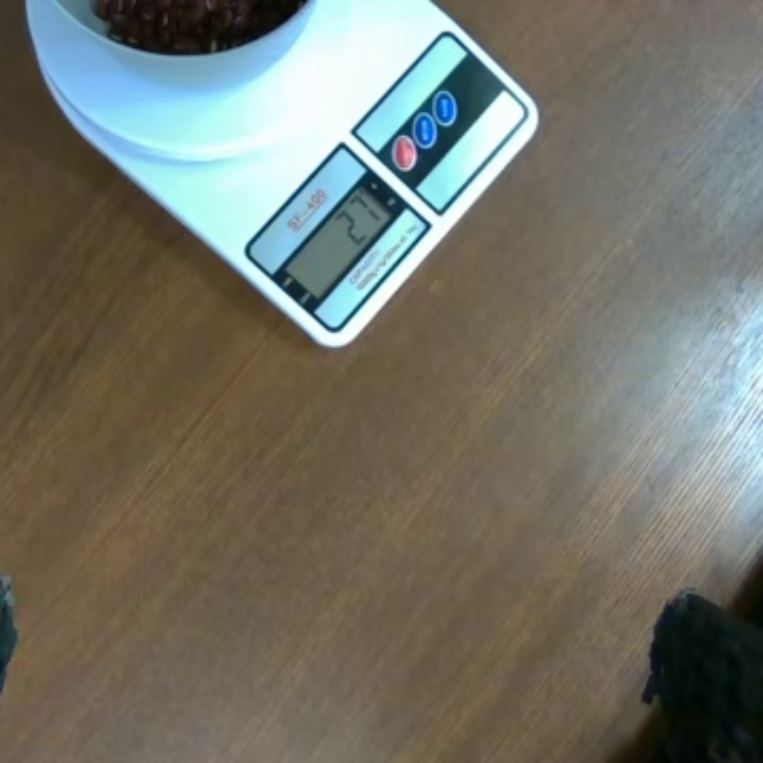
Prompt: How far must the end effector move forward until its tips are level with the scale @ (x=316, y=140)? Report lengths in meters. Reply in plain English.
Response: Around 0.25 m to go.

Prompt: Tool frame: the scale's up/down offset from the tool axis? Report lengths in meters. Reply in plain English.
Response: The scale is 0.03 m up.

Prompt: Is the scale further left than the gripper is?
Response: Yes

